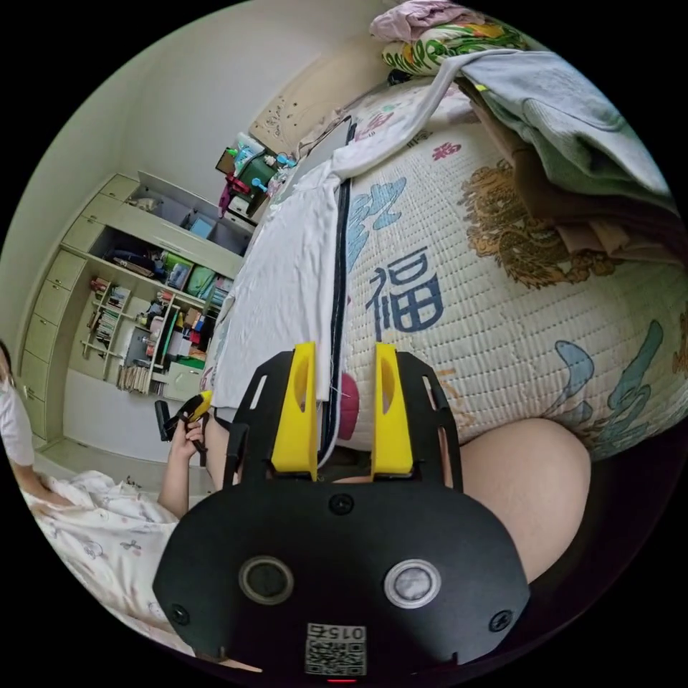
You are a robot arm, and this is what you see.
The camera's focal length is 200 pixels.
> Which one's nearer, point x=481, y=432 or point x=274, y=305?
point x=481, y=432
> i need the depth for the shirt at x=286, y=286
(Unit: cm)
approx. 34.3 cm
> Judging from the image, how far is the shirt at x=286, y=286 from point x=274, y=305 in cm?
approx. 4.3 cm
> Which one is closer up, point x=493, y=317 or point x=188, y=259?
point x=493, y=317
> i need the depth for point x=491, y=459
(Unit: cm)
approx. 11.1 cm
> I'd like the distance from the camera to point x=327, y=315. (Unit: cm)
approx. 23.5 cm
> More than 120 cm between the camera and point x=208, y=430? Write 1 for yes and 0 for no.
0
